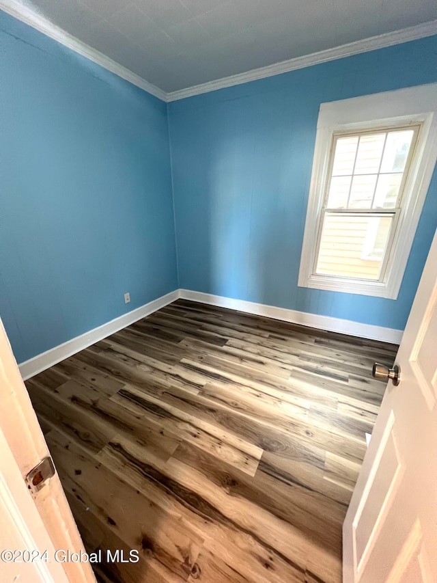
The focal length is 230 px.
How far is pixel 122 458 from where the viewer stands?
1358 millimetres

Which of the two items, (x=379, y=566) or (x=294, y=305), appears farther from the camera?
(x=294, y=305)

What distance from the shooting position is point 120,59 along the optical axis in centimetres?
217

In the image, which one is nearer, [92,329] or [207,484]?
[207,484]

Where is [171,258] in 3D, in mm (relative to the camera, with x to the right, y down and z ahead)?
(-700, -493, 3428)

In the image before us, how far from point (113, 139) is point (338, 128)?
2190 millimetres

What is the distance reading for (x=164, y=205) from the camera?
10.3 feet

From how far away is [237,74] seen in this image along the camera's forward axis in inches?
93.7

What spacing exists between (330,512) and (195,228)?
3002mm

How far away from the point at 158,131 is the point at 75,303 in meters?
2.24

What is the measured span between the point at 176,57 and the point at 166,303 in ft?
8.88

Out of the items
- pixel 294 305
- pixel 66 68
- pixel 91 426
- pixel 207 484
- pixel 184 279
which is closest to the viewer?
pixel 207 484

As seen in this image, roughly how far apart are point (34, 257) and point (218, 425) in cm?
197

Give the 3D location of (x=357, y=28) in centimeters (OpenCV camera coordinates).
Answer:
(105, -199, 176)

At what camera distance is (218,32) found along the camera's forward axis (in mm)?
1821

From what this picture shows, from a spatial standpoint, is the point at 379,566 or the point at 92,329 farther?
the point at 92,329

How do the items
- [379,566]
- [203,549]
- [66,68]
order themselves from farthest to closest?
[66,68] > [203,549] > [379,566]

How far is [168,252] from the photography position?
3.36 meters

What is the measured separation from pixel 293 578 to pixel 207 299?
111 inches

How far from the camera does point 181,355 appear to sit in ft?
7.53

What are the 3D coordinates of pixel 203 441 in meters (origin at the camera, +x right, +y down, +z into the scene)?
(-0.09, 0.94, 1.45)

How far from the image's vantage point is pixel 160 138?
113 inches

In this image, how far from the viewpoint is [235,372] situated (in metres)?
2.04
